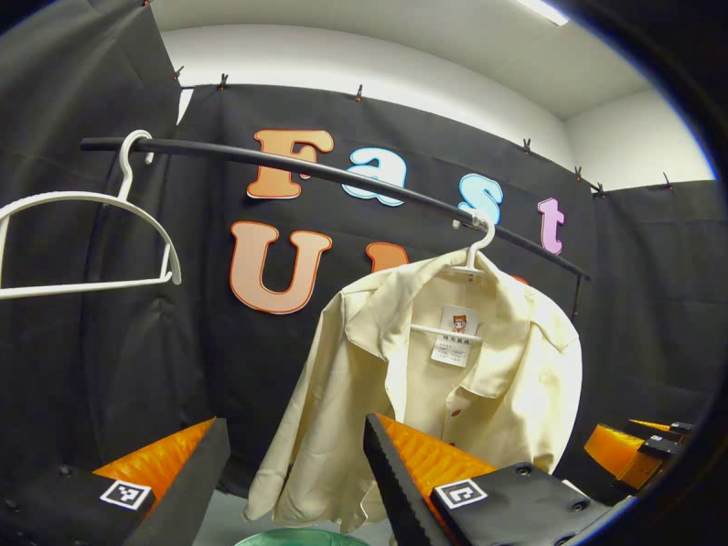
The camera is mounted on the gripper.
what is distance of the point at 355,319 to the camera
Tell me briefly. About 0.379 metres.
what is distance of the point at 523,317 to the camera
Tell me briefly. About 0.326 metres.
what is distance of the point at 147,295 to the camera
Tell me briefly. About 0.707 metres.
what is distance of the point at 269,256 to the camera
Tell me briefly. About 0.863 metres.
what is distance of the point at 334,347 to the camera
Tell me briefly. About 0.402 metres.
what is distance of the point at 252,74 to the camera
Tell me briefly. About 0.910 metres.
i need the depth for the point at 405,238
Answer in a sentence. The depth is 0.936 metres.
